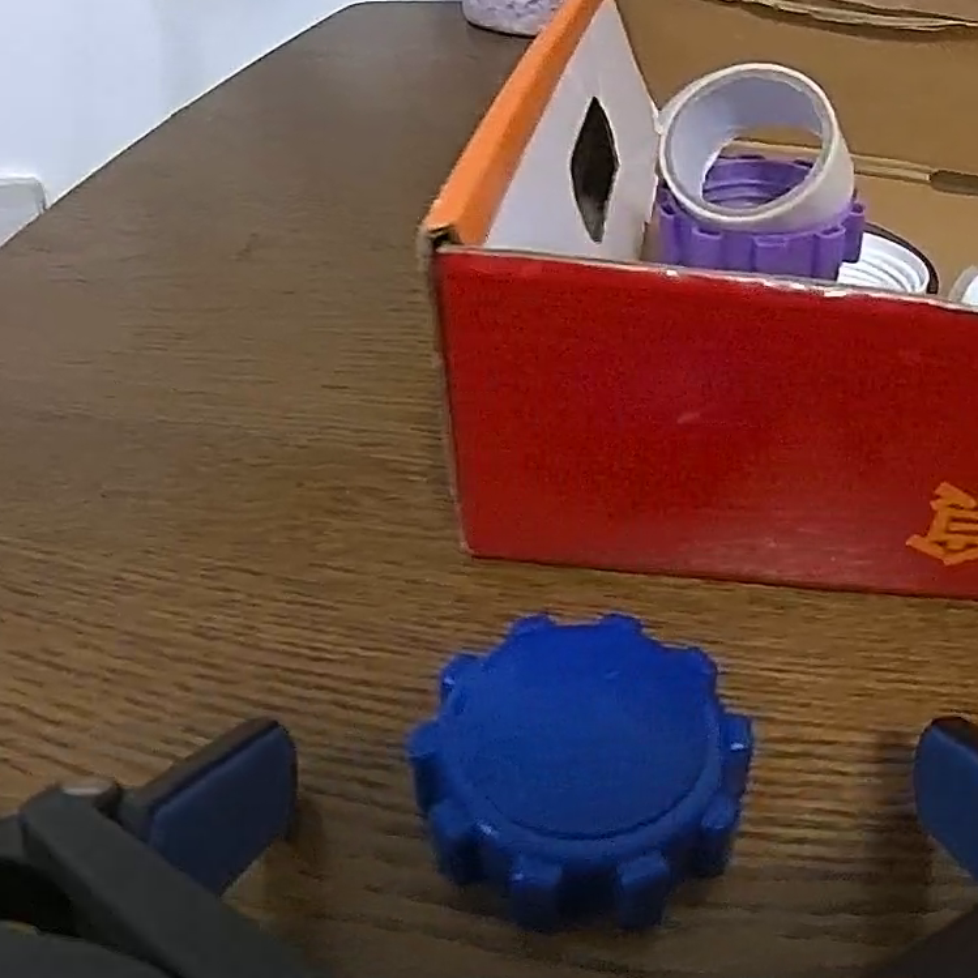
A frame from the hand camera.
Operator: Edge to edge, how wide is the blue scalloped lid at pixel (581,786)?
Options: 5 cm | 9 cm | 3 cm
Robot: 5 cm
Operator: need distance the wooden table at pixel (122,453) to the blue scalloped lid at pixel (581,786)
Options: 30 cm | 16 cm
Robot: 16 cm
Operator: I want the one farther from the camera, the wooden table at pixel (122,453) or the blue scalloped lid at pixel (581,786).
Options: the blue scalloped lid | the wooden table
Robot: the wooden table
